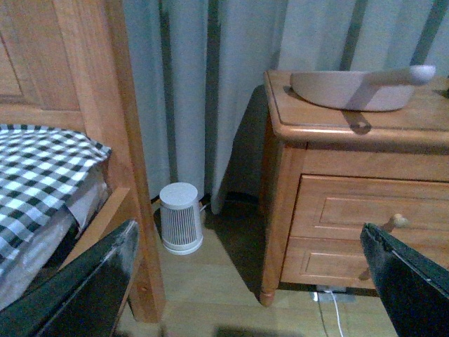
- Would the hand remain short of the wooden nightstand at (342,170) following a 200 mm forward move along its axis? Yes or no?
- yes
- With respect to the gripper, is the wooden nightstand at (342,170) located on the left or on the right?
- right
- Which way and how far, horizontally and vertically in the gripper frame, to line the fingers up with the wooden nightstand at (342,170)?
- right by 189 mm, down by 163 mm
